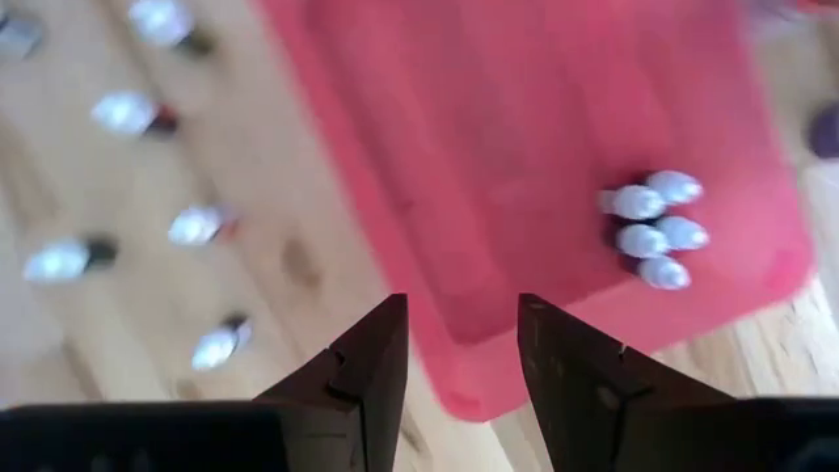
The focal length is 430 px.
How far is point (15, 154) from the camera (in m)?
0.26
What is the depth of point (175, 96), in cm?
25.0
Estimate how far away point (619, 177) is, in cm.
25.2
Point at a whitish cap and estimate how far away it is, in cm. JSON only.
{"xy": [126, 110], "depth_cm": 21.4}
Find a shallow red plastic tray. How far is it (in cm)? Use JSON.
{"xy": [500, 105], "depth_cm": 24.8}
